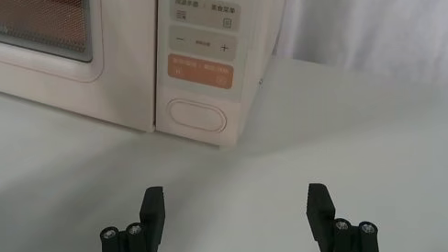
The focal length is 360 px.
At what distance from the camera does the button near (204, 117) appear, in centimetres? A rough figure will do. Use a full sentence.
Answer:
In this image, the depth of the button near (204, 117) is roughly 34 cm.
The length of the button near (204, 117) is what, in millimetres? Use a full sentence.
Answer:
From one end to the other, the button near (204, 117) is roughly 56 mm.
